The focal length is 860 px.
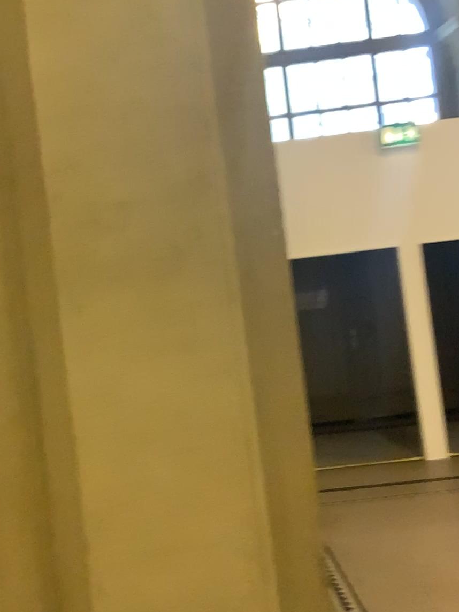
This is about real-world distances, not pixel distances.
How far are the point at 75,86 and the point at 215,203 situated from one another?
56 centimetres

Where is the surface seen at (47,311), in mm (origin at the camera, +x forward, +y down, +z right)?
(2565, 16, -552)

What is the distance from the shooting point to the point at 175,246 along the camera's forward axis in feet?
8.62

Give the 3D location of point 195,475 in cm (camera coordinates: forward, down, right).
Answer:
(262, 52, -10)

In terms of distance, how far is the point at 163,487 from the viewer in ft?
8.52

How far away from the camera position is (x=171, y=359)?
262cm

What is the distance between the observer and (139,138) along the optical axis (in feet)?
8.56

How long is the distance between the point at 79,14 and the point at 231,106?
581 millimetres

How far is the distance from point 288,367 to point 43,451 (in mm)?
866

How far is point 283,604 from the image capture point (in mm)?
2811

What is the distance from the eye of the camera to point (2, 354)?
2612mm

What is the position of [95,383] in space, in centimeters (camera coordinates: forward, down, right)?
(255, 23, -40)

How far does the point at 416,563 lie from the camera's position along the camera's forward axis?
497 cm

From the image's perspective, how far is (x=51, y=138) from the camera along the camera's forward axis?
100 inches

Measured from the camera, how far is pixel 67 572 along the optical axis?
255 cm
